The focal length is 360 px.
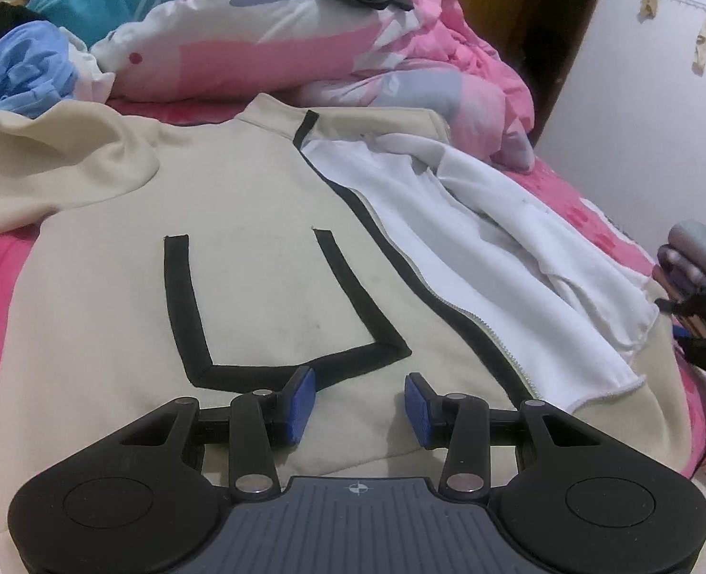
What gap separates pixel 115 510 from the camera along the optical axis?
0.04 metres

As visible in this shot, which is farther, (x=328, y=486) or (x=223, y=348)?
(x=223, y=348)

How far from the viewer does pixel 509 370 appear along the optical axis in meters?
0.18

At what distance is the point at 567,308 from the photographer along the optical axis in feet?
0.72

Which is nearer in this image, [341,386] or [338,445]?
[338,445]

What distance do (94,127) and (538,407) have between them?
14.09 inches

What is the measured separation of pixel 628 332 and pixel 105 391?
0.35 meters

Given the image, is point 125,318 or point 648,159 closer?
point 125,318

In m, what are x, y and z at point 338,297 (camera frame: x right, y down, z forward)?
(-0.008, 0.006, 0.208)

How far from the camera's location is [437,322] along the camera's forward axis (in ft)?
0.69

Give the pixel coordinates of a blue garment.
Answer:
(20, 69)

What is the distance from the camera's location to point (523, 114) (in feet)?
3.04

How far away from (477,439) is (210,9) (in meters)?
0.49

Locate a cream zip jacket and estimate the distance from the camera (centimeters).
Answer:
(273, 279), 20.4 centimeters

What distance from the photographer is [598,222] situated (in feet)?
2.09

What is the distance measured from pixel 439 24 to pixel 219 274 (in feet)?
2.55

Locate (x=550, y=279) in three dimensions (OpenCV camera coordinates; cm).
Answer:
(16.2, -0.7, 26.2)

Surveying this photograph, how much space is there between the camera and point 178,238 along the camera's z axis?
0.21m

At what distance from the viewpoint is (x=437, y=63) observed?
605 mm

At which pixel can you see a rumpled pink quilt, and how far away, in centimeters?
(406, 55), 51.4 centimeters
